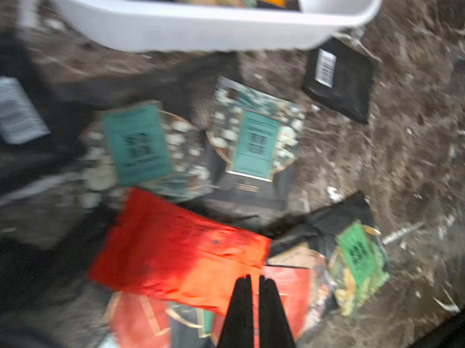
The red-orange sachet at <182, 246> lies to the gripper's left.
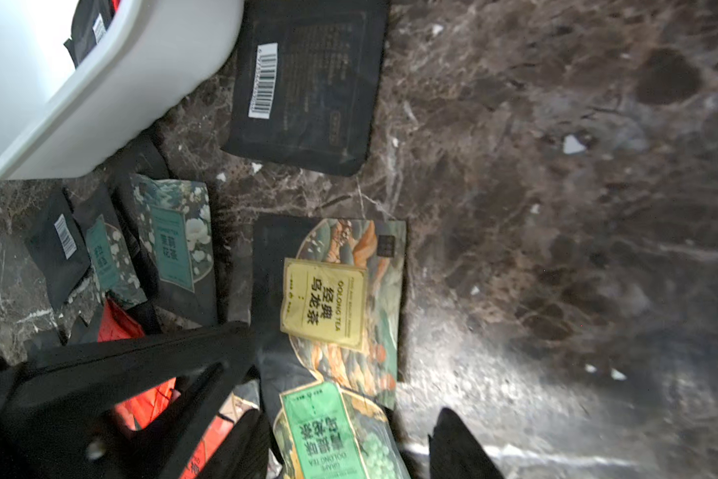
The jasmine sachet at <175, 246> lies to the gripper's left.
